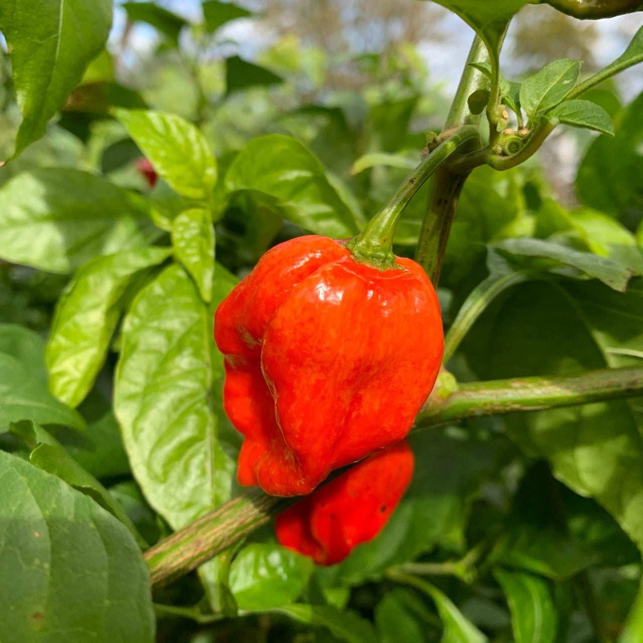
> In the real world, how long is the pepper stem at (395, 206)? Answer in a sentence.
It's 0.031 m long.
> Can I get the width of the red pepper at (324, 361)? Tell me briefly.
About 0.039 m across.
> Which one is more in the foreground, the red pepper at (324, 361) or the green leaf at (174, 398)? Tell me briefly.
the red pepper
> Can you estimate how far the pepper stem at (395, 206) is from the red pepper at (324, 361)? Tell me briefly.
Roughly 0.032 m in a straight line.
